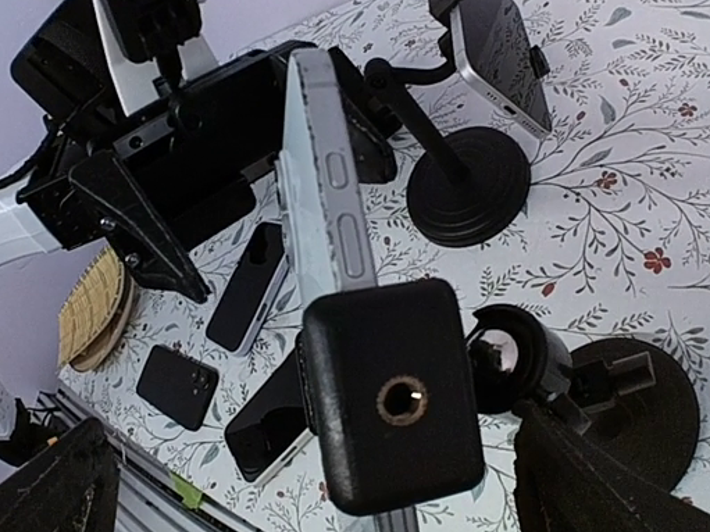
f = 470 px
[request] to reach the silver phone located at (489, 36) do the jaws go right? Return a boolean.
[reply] True
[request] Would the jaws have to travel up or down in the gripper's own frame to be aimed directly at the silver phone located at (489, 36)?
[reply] Up
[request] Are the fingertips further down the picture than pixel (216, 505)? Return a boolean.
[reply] False
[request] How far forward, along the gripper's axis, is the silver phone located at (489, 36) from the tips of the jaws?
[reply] Approximately 19.2 cm
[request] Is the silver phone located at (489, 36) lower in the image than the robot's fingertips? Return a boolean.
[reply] False
